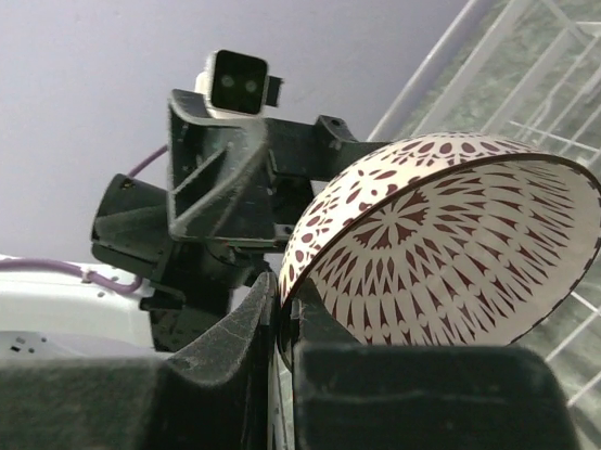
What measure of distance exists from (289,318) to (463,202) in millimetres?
106

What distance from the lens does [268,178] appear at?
0.889 feet

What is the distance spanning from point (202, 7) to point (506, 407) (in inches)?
25.23

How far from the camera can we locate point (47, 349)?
422 millimetres

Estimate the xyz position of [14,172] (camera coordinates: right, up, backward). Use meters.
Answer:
(-0.424, 0.077, -0.634)

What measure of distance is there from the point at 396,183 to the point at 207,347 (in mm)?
62

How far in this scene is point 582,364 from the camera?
269 mm

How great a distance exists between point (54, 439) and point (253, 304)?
0.082 metres

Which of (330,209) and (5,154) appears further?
(5,154)

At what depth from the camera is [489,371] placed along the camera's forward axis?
0.109 feet

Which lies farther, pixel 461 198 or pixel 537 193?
pixel 461 198

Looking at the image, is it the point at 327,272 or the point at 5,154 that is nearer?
the point at 327,272

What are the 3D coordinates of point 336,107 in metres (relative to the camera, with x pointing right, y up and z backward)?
(0.056, 0.180, -0.657)

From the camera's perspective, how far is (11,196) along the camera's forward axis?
649mm

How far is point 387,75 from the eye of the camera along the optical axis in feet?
2.118

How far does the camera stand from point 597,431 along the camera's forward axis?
0.805 feet

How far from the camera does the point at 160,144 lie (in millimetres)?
647
